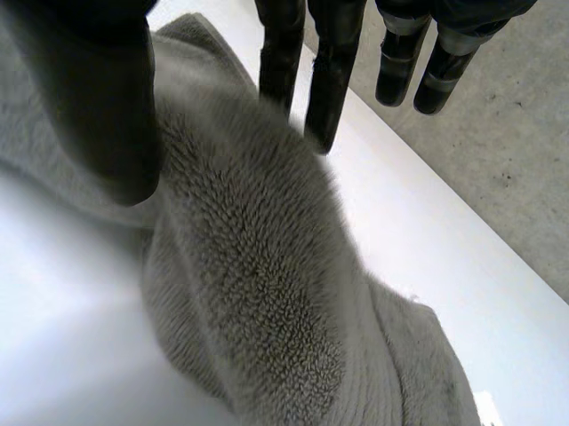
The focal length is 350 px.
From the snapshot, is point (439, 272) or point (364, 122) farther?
point (364, 122)

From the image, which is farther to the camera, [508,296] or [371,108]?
[371,108]

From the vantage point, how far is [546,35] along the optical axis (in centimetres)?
52.2

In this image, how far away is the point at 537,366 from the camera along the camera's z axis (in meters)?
0.40

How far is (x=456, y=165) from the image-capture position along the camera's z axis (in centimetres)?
63.0

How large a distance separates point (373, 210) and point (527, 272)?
0.991 ft

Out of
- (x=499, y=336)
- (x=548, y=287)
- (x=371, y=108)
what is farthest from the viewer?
(x=371, y=108)

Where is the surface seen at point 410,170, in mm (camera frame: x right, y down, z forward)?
(219, -67, 596)

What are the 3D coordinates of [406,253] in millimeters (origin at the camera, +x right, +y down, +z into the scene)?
(155, 53, 433)

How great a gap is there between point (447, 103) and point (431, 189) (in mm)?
169

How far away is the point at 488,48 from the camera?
0.57 m

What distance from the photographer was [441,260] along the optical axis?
17.95 inches

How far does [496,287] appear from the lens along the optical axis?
47.4 cm

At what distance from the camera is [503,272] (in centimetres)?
51.2

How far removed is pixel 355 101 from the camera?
2.330ft

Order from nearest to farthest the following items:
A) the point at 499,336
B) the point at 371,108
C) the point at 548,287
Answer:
the point at 499,336 → the point at 548,287 → the point at 371,108

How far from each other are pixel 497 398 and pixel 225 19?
0.71 meters

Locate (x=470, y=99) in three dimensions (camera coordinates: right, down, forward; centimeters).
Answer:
(32.7, -19.1, 60.0)

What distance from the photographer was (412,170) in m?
0.60

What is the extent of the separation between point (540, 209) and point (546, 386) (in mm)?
281

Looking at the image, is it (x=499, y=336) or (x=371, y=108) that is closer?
(x=499, y=336)

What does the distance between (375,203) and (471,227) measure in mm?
210

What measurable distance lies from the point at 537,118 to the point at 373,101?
0.946ft
